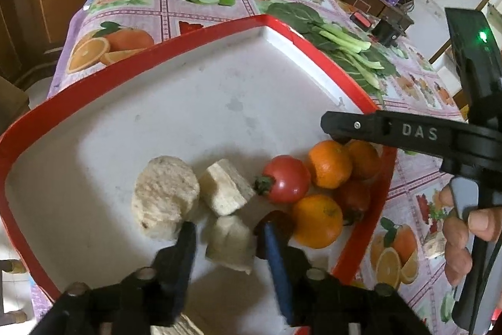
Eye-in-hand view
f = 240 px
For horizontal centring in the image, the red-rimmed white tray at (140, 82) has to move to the right.
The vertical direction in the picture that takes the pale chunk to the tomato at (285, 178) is up.
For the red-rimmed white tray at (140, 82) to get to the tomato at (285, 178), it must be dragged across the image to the right.
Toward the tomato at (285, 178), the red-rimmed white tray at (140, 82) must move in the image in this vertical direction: down.
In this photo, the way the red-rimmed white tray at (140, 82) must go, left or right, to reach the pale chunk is right.
